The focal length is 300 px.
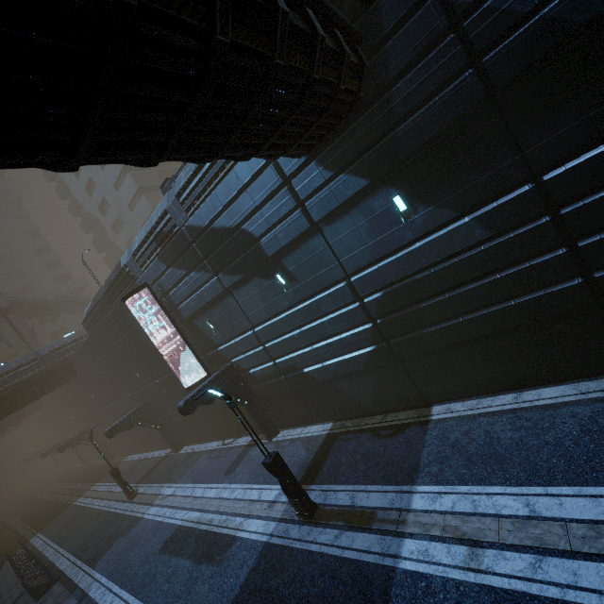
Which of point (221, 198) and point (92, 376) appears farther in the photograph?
point (92, 376)

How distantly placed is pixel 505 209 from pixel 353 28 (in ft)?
19.7

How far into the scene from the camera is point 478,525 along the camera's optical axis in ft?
23.1

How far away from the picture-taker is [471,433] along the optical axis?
9.52 meters

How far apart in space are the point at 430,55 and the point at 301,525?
14332 millimetres

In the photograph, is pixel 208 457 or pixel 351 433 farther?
pixel 208 457

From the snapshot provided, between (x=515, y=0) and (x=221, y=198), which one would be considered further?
(x=221, y=198)

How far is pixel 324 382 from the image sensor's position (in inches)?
563

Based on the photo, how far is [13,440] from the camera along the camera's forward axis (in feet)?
216

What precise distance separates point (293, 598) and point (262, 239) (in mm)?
11445

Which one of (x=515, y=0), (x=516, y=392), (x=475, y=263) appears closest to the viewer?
(x=515, y=0)

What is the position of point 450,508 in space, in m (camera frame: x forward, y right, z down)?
(7.81, 3.85, 5.33)

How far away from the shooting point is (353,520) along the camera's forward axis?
9.11 metres

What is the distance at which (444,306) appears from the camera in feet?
32.4

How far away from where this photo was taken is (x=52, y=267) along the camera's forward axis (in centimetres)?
5422

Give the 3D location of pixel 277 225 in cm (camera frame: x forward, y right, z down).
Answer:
(1201, -96, -306)

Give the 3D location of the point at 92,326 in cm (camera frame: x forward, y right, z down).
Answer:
(2505, -1734, 200)

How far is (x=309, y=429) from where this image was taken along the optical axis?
615 inches

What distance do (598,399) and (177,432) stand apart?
26.0m

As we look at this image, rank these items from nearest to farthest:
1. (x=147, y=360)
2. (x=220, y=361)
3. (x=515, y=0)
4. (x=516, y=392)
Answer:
(x=515, y=0)
(x=516, y=392)
(x=220, y=361)
(x=147, y=360)

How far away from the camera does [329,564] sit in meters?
8.29

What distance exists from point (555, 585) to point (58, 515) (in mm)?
38067

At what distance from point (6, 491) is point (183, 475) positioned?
2903 inches
